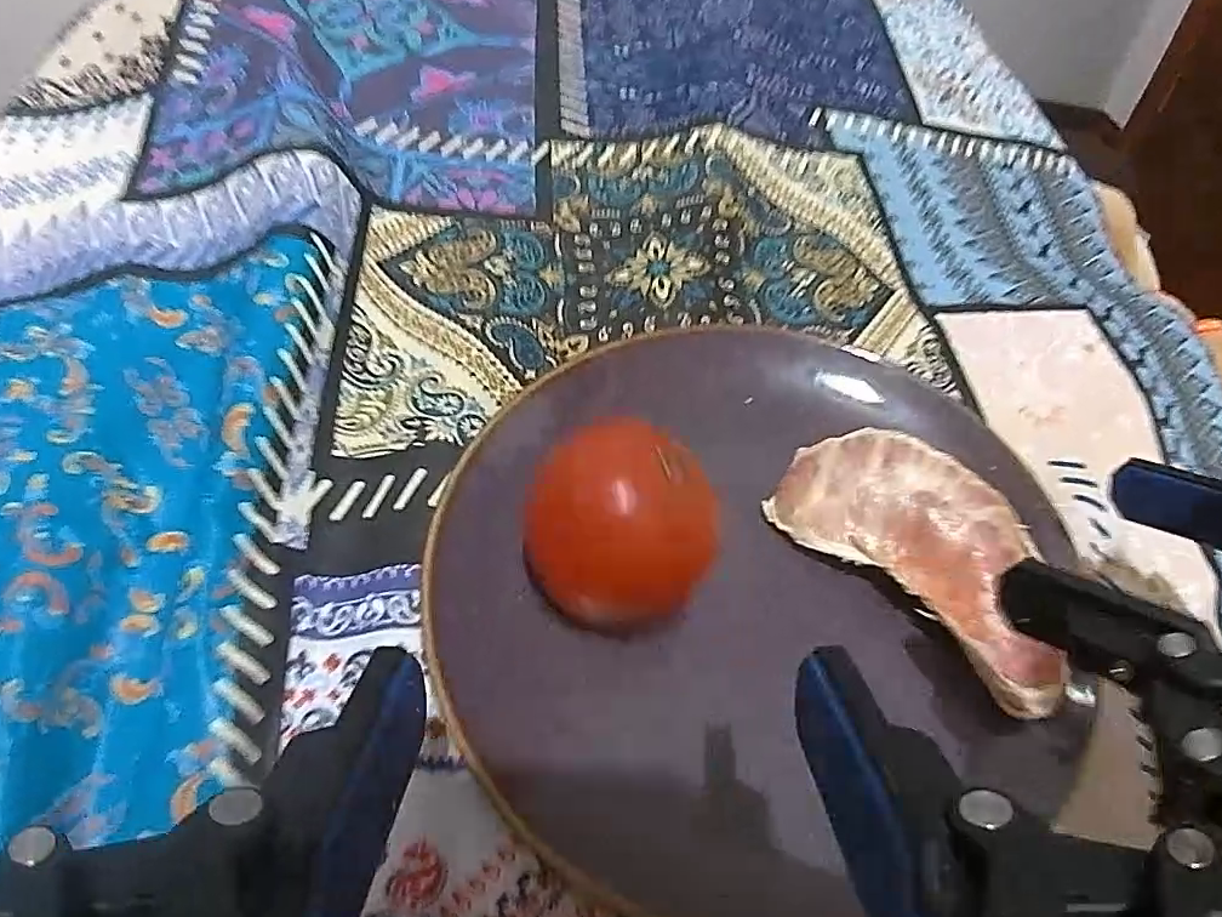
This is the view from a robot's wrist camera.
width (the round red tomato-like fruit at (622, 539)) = 1.9 inches
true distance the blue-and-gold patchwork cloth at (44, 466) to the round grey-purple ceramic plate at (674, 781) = 7.6 inches
